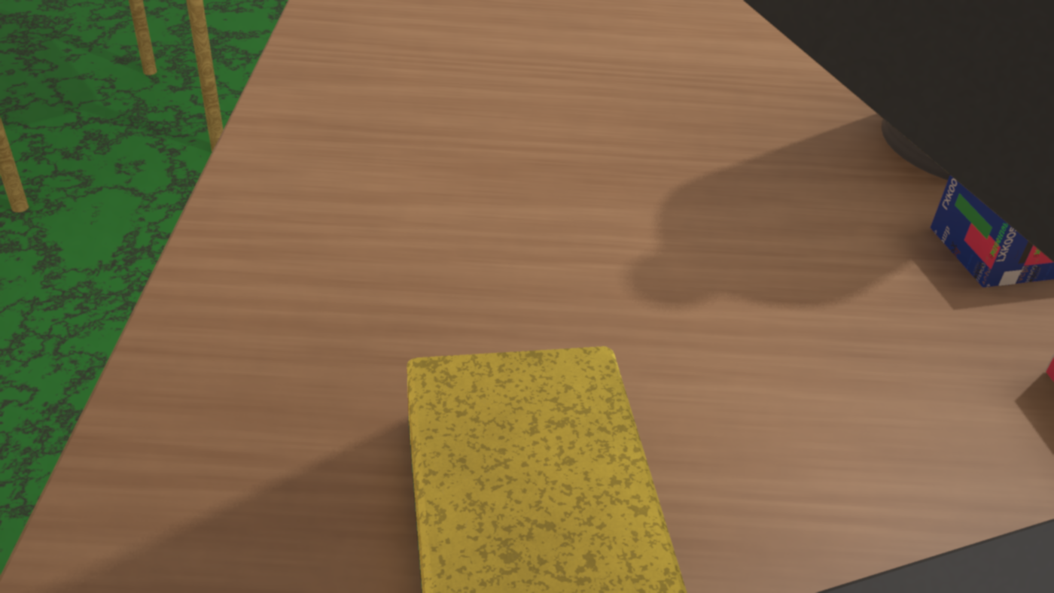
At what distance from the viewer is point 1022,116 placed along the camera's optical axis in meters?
0.238

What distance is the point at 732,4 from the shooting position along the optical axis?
0.649 meters

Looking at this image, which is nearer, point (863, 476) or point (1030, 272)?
point (863, 476)

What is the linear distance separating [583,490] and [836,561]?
0.293ft

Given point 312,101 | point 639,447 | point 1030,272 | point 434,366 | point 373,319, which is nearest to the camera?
point 639,447

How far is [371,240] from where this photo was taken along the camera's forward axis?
44.0 centimetres

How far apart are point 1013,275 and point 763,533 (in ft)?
0.616

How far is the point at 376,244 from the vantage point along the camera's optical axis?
0.438 metres

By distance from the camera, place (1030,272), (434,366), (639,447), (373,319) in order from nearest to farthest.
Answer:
(639,447)
(434,366)
(373,319)
(1030,272)

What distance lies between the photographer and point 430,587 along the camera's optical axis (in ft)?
0.898

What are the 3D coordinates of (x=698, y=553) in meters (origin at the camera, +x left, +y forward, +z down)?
(-0.054, 0.325, 0.082)

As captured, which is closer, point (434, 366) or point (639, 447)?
point (639, 447)

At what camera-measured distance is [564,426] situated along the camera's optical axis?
320 millimetres

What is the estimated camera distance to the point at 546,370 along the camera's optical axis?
0.339 m

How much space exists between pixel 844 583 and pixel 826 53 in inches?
6.41

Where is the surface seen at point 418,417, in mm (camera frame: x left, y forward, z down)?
(34, 320, 38)

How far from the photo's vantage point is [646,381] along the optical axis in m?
0.383

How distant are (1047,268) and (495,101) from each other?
275mm

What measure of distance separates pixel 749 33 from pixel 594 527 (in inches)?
16.24

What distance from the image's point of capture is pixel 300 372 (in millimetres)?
377

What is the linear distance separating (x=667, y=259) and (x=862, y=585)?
0.570ft

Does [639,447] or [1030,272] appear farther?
[1030,272]

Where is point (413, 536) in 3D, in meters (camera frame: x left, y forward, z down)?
(0.036, 0.324, 0.076)
